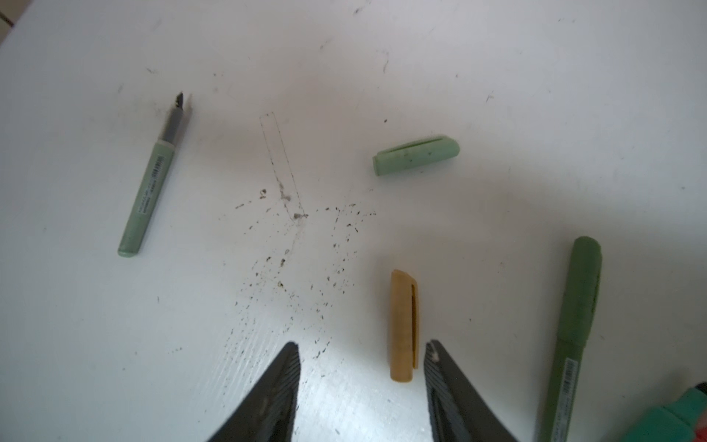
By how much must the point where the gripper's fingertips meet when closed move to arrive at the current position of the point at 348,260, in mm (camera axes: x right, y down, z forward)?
(-7, -23, 73)

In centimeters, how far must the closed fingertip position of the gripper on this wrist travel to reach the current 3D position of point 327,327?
7.0

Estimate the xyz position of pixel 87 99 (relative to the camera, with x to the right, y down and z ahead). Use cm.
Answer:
(-23.9, -9.6, 21.7)

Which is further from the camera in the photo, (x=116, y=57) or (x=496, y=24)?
(x=116, y=57)

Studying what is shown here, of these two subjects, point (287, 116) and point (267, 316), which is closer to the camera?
point (267, 316)

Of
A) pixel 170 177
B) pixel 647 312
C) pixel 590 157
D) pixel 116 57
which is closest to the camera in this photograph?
pixel 647 312

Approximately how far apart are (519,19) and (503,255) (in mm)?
178

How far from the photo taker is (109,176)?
0.650 feet

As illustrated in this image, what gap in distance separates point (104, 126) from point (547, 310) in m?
0.36

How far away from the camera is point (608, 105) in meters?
0.18

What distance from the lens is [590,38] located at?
18.9 centimetres

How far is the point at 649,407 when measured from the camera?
137 millimetres

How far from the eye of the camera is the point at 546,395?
0.467ft

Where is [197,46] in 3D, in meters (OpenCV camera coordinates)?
(-0.144, -0.141, 0.219)

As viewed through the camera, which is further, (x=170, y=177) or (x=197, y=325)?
(x=170, y=177)

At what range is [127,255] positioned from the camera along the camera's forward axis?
0.590 feet

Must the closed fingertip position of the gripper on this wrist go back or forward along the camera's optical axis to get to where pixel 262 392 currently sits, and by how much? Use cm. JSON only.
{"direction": "back", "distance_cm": 2.5}

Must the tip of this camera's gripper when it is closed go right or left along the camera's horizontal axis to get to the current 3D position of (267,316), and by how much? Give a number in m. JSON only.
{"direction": "left", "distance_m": 0.061}

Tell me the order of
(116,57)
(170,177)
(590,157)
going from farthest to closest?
(116,57) > (170,177) > (590,157)

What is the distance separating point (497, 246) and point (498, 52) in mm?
142

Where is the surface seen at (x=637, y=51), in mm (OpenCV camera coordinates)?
(207, -115, 184)

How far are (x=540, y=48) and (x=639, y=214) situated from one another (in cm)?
13.1

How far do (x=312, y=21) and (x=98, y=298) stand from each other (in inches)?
10.26

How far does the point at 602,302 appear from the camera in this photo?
0.493 ft

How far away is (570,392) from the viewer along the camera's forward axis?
5.26 inches

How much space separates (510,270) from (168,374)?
0.23 meters

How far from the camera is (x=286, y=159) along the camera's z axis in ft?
0.62
